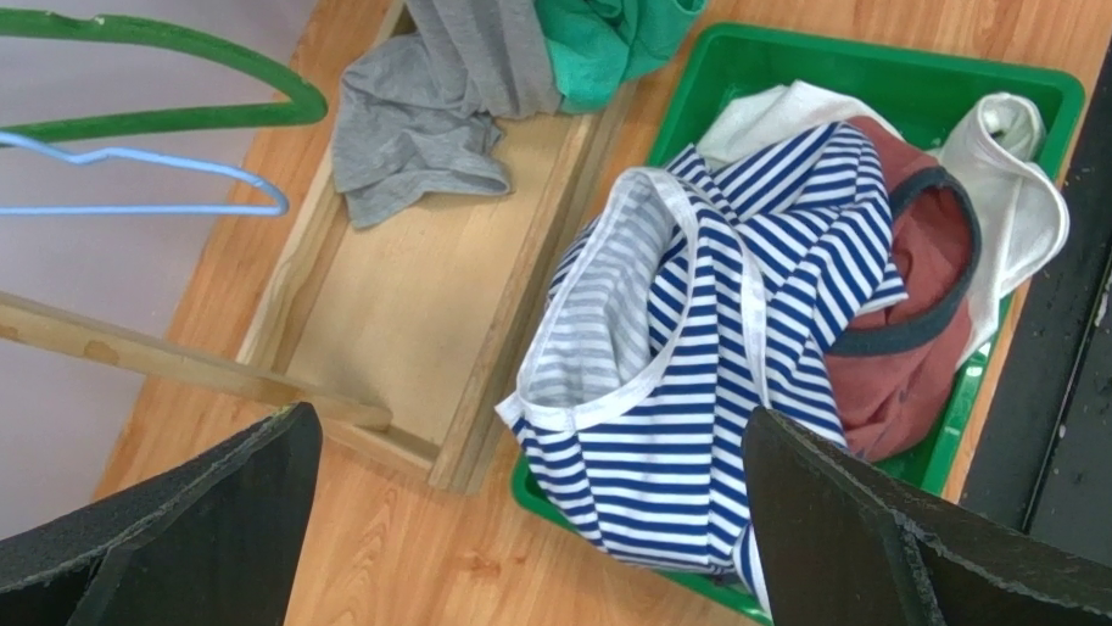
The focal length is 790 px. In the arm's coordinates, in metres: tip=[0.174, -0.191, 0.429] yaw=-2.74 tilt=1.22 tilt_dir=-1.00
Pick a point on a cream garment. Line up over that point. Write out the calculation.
Cream garment: pixel (987, 152)
Spot straight below the gripper: (795, 540)
Offset right in the picture ≈ 0.136 m
Offset up in the picture ≈ 0.213 m
Picture right, in the arm's axes = (cos(yaw), sin(yaw)) = (cos(-2.74), sin(-2.74)) = (-0.920, -0.391)
Picture up, in the arm's axes = (-sin(yaw), cos(yaw)) = (0.391, -0.920)
Move = offset right × picture right + offset up × picture up = 0.136 × (-0.920, -0.391) + 0.213 × (0.391, -0.920) = (-0.042, -0.249) m
Target = tip + move = (0.174, -0.191) + (-0.042, -0.249) = (0.132, -0.440) m
Distance to move = √((-0.042)² + (-0.249)²) = 0.253 m
Lined up to begin with (within 0.02 m)? 0.253 ≥ 0.02, so no
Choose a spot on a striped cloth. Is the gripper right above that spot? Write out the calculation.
Striped cloth: pixel (721, 274)
Spot straight below the gripper: (795, 540)
Offset right in the picture ≈ -0.004 m
Offset up in the picture ≈ 0.120 m
Picture right, in the arm's axes = (cos(yaw), sin(yaw)) = (cos(-2.74), sin(-2.74)) = (-0.920, -0.391)
Picture up, in the arm's axes = (-sin(yaw), cos(yaw)) = (0.391, -0.920)
Move = offset right × picture right + offset up × picture up = -0.004 × (-0.920, -0.391) + 0.120 × (0.391, -0.920) = (0.051, -0.109) m
Target = tip + move = (0.174, -0.191) + (0.051, -0.109) = (0.225, -0.300) m
Distance to move = √(0.051² + (-0.109)²) = 0.120 m
Lined up (within 0.02 m)? 0.120 ≥ 0.02, so no
